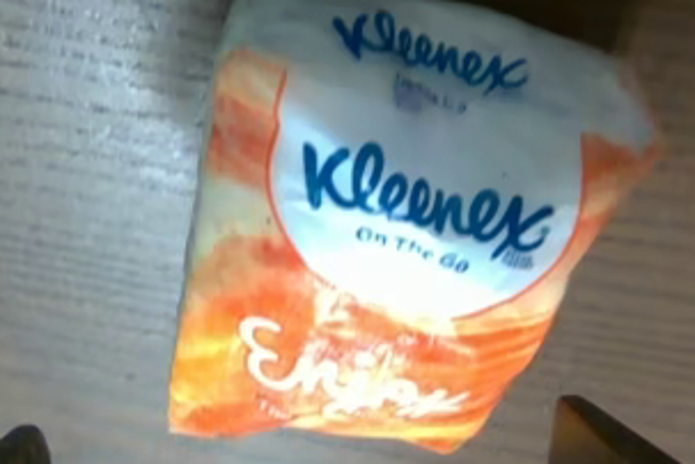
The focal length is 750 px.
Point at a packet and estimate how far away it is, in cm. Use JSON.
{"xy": [432, 148], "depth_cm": 8.2}
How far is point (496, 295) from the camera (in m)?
0.087
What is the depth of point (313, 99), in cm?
8.2
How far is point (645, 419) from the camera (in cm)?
15.8
